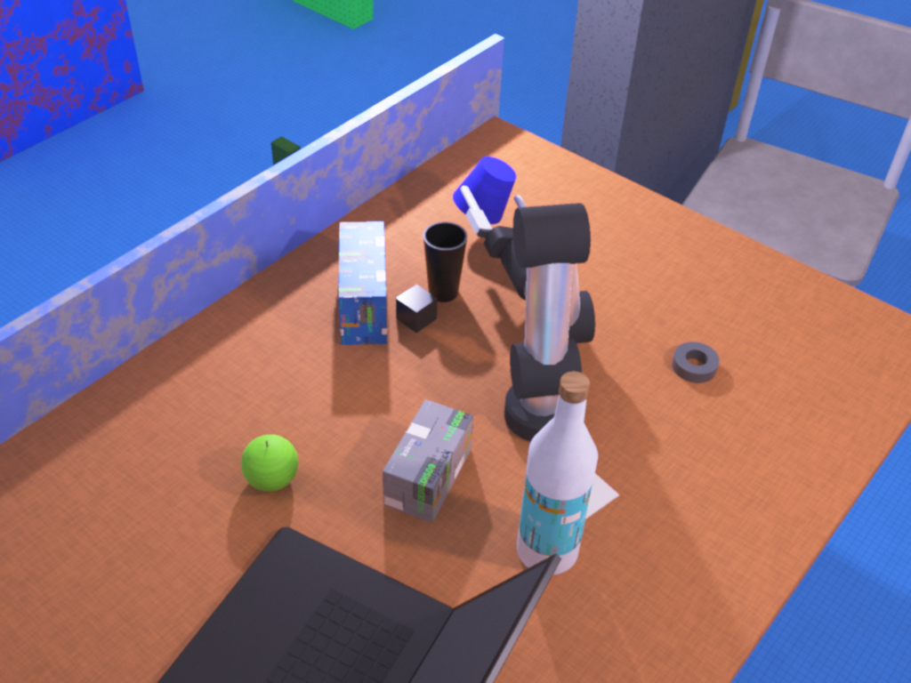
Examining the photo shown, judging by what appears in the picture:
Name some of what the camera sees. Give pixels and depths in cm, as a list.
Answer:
- cube [416,309]: 152.5 cm
- cup [444,259]: 152.8 cm

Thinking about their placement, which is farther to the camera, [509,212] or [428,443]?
[509,212]

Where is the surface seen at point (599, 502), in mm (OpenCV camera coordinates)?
(183, 205, 1342)

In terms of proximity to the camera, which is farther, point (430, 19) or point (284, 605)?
point (430, 19)

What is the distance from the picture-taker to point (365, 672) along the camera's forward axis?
1155 millimetres

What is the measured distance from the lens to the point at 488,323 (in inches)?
61.85

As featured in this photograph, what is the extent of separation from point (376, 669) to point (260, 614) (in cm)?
15.2

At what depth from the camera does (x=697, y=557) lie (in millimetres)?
1291

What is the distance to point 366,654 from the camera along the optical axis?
117.1 centimetres

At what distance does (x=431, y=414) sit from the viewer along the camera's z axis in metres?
1.35

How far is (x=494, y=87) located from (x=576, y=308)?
661mm

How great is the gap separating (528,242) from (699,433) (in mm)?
397

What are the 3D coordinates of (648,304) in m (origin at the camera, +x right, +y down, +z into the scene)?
(0.295, -0.057, 1.611)

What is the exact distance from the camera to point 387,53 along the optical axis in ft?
12.55

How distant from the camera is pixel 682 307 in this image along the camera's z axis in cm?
161.0

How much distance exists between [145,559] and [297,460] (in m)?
0.22

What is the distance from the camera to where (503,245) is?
153.7 centimetres

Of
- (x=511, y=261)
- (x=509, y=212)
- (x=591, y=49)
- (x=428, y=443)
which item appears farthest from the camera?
(x=591, y=49)
